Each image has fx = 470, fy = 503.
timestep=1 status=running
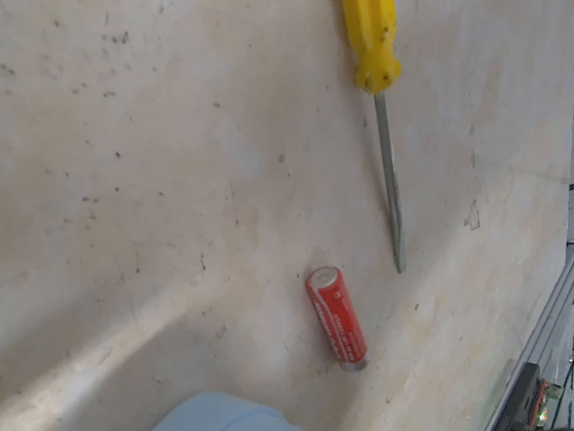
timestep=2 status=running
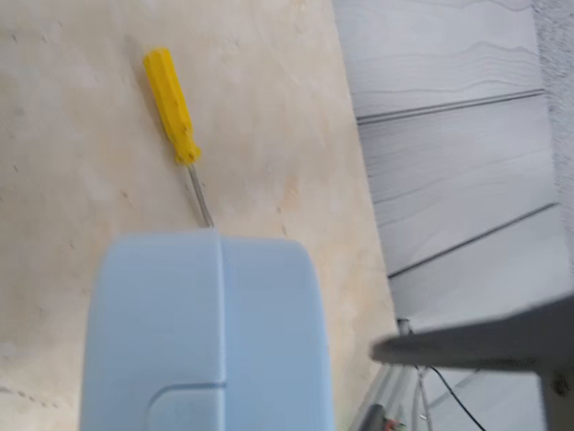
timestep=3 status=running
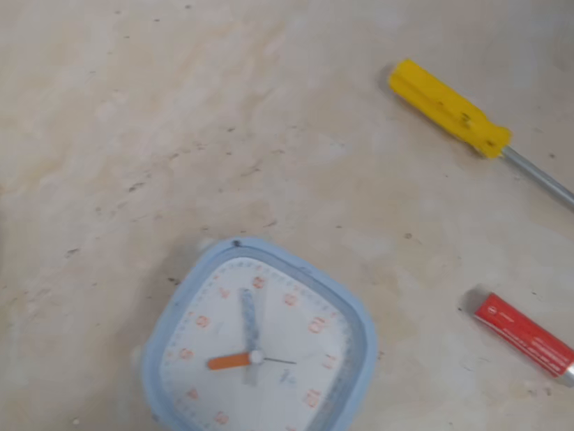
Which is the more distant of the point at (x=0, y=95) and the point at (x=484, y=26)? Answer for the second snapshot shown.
That would be the point at (x=484, y=26).
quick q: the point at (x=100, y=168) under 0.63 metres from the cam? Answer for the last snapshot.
yes
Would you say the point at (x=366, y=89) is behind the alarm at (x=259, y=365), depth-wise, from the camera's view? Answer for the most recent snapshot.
yes
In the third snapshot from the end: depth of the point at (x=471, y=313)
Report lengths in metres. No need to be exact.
The depth is 0.36 metres.
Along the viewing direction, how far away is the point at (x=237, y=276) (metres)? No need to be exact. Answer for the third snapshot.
Its depth is about 0.22 metres.
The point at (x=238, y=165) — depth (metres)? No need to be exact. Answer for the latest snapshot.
Depth: 0.27 metres.
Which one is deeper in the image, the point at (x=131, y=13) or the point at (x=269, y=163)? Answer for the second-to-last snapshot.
The point at (x=269, y=163) lies farther out.
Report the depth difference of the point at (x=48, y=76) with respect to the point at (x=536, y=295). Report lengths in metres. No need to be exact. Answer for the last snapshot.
By about 0.06 metres.
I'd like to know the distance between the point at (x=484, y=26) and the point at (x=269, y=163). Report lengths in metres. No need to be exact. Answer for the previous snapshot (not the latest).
Roughly 0.38 metres in a straight line.
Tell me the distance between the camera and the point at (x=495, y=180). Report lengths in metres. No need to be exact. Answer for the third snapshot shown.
The camera is 0.27 metres from the point at (x=495, y=180).
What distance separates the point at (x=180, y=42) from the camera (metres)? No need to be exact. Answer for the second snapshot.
0.34 metres, roughly.
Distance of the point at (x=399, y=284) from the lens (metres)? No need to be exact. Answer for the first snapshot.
Somewhere near 0.26 metres.
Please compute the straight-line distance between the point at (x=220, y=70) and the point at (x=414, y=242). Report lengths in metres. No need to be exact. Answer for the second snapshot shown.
~0.46 metres
